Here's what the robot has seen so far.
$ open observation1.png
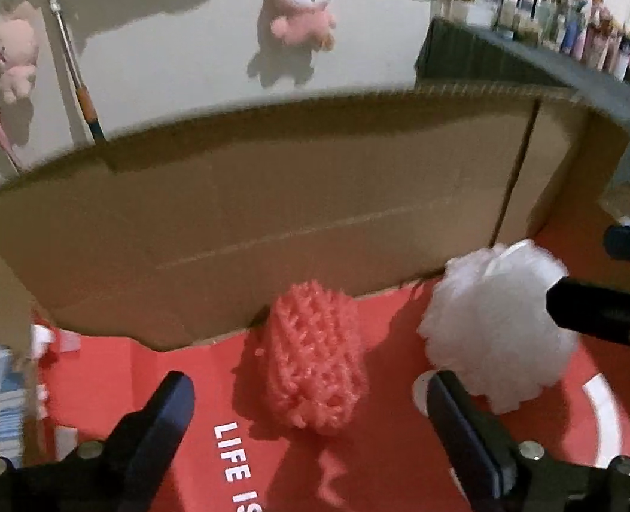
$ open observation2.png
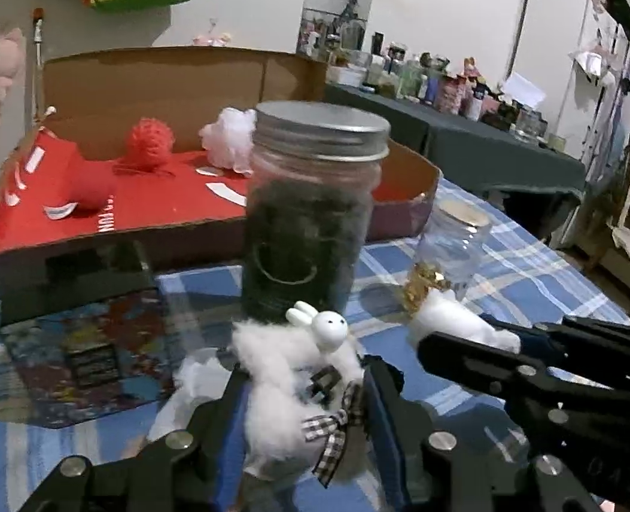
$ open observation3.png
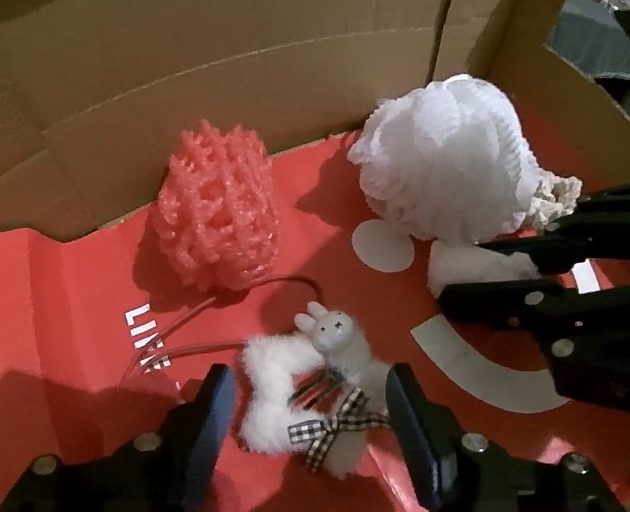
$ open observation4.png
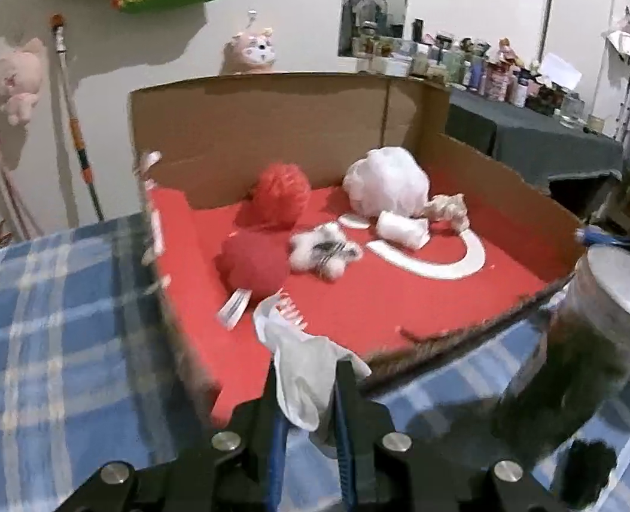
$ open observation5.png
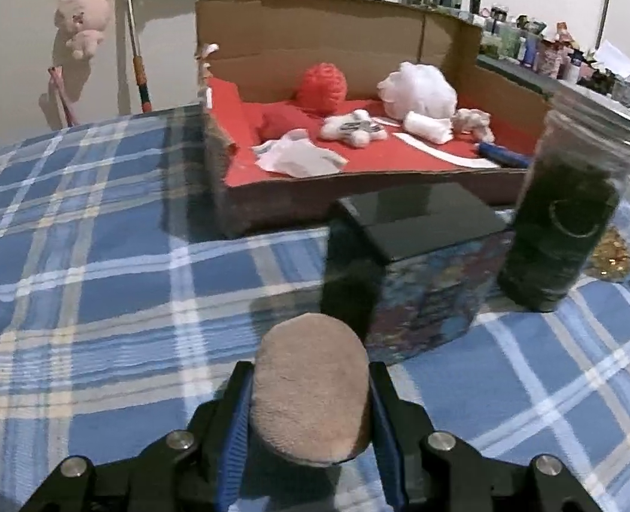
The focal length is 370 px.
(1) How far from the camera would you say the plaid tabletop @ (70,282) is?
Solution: About 174 millimetres
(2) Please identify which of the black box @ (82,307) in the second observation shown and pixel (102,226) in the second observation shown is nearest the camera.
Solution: The black box @ (82,307) in the second observation shown
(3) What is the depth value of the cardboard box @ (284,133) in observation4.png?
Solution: About 368 millimetres
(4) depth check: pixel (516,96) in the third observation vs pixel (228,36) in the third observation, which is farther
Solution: Pixel (516,96) in the third observation
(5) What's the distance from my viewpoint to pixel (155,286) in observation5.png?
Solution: About 179 millimetres
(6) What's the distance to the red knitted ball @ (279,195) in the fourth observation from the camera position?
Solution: About 322 millimetres
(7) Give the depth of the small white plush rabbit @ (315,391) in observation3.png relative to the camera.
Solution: About 125 millimetres
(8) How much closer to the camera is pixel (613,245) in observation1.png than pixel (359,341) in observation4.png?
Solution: 95 millimetres
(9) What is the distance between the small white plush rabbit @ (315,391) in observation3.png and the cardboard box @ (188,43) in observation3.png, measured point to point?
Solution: About 143 millimetres
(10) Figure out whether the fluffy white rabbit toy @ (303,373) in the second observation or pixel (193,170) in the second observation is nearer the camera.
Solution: The fluffy white rabbit toy @ (303,373) in the second observation
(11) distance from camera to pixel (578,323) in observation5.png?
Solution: About 183 millimetres
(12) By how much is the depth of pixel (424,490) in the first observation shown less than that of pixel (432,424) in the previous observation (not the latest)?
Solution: 43 millimetres
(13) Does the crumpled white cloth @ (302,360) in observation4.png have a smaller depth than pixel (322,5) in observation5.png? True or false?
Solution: True
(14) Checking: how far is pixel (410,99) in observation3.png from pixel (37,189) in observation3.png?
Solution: About 172 millimetres
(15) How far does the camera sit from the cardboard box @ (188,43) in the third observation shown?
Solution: About 123 millimetres
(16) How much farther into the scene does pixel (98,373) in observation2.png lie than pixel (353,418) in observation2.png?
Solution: About 22 millimetres
